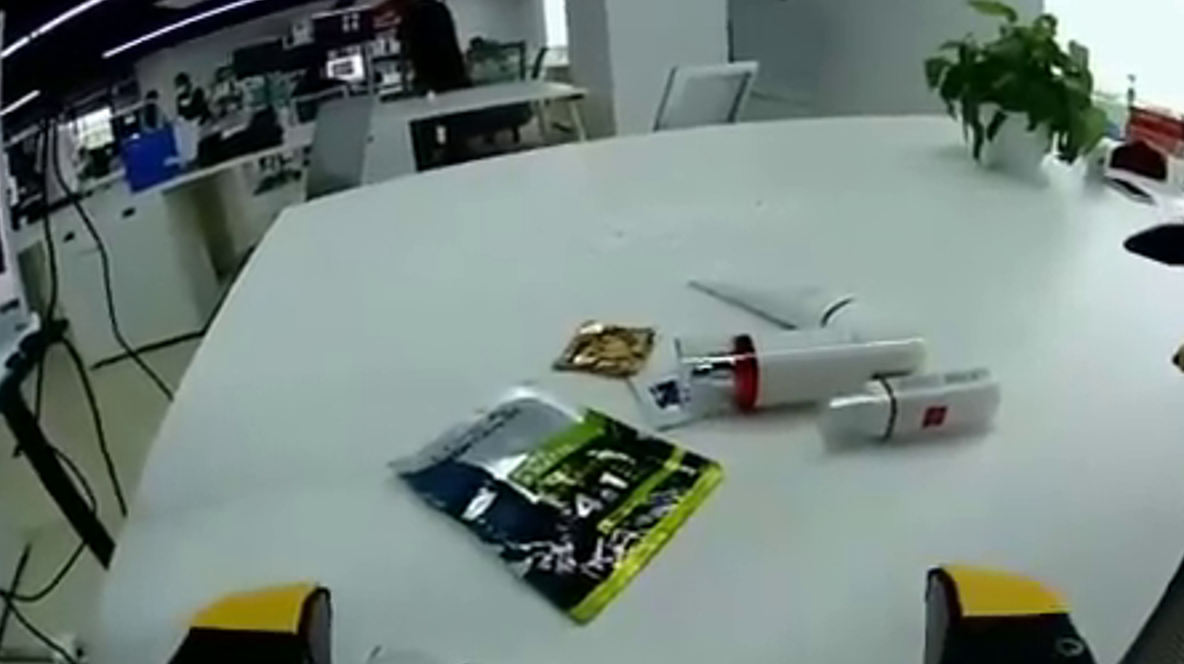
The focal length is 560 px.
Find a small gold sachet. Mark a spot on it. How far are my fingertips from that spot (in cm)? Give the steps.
Where the fingertips would meet: pixel (615, 540), depth ≈ 12.4 cm
Small gold sachet: pixel (606, 350), depth ≈ 42.1 cm
Ahead = object depth - fingertip depth = 42.1 - 12.4 = 29.7 cm
Right of the fingertips ≈ -1.2 cm
Down from the fingertips ≈ -3.0 cm
Distance = √(ahead² + right² + down²) = √(29.7² + (-1.2)² + (-3.0)²) = 29.9 cm
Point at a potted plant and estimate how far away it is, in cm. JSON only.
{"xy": [1022, 92], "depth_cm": 76.3}
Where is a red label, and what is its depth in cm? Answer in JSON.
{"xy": [924, 412], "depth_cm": 29.9}
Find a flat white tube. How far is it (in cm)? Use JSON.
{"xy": [774, 308], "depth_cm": 45.8}
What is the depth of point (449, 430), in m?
0.349
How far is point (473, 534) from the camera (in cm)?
27.1
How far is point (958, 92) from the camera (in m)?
0.915
